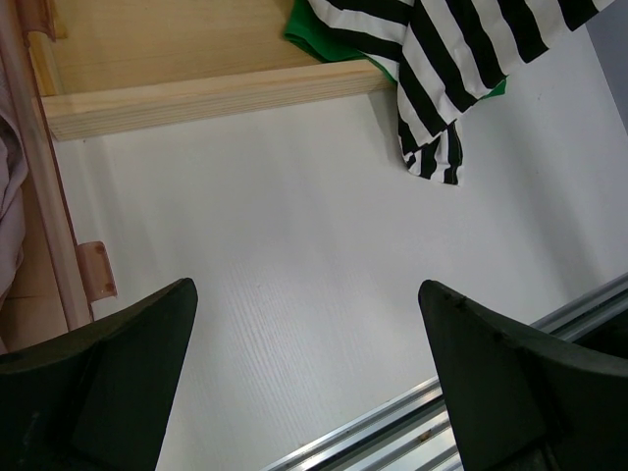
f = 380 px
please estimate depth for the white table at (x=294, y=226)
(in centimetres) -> 40.4
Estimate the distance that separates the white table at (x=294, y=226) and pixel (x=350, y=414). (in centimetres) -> 20.3
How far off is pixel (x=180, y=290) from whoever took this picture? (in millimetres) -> 129
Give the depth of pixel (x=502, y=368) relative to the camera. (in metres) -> 0.086
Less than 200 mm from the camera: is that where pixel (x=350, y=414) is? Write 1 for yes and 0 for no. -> 0
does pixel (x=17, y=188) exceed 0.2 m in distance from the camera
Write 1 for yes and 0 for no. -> 1
